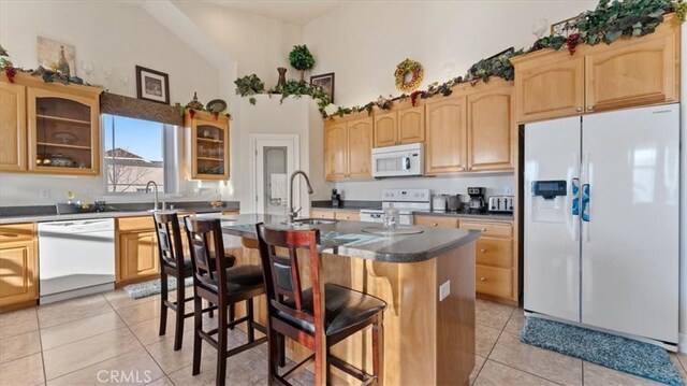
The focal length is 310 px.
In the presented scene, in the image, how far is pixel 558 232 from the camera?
2.67m

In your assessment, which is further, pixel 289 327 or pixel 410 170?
pixel 410 170

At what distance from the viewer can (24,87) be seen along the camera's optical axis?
3.31m

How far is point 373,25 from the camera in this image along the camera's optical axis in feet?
16.2

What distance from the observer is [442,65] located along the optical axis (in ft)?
13.7

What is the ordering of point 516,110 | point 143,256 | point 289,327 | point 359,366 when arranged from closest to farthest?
point 289,327, point 359,366, point 516,110, point 143,256

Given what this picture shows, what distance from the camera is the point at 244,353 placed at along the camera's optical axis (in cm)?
227

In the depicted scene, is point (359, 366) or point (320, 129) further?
point (320, 129)

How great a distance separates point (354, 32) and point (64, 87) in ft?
13.2

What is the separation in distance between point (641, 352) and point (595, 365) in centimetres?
45

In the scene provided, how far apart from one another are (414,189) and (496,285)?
153cm

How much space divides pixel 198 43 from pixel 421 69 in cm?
349

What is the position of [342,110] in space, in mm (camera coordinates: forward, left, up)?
(4859, 8, 1293)

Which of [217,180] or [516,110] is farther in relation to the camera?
[217,180]

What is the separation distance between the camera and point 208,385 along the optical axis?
6.23 ft

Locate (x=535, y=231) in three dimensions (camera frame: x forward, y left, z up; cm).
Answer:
(280, -173, -35)

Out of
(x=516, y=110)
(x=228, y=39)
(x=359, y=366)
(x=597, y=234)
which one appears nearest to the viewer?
(x=359, y=366)

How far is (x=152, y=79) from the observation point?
15.1 ft

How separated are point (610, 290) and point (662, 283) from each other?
0.31 metres

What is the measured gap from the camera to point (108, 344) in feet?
7.93

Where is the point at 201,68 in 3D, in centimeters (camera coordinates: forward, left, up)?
(512, 235, 205)

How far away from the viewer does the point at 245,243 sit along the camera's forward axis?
2.33 meters

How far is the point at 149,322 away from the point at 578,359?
11.3 ft
